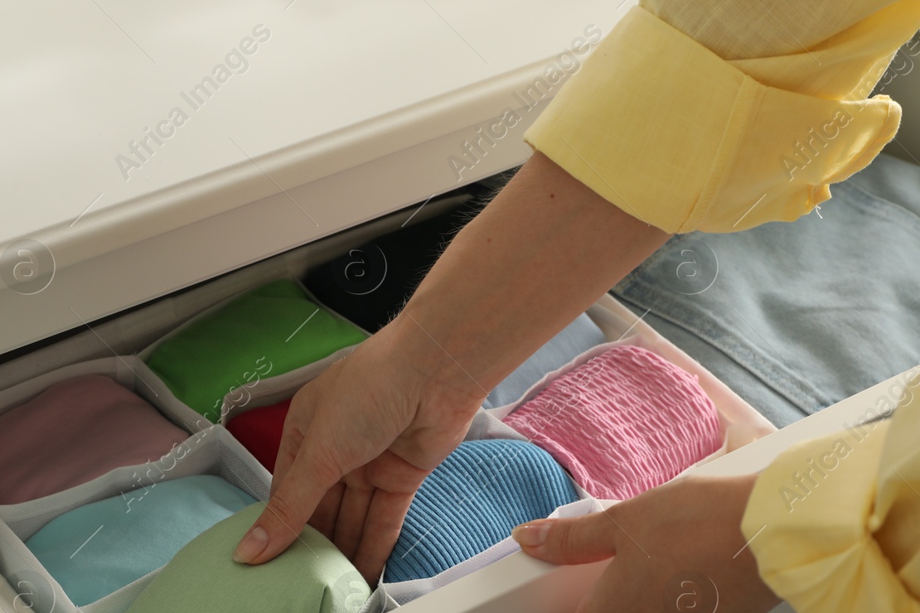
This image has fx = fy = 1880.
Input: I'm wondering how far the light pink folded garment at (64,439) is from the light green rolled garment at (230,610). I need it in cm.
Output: 14.8
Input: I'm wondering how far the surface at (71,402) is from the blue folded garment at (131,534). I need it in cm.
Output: 8.1
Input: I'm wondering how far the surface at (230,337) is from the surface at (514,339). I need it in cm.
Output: 19.2
